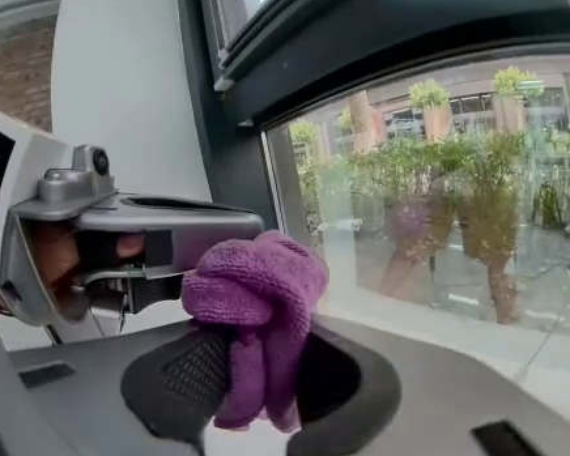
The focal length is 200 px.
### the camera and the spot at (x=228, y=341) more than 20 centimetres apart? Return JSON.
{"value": false}

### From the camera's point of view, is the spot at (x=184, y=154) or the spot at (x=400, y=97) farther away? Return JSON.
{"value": "spot at (x=184, y=154)"}

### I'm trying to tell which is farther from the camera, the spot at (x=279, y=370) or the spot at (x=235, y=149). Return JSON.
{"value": "spot at (x=235, y=149)"}

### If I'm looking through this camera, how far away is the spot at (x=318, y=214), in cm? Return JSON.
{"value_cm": 35.9}

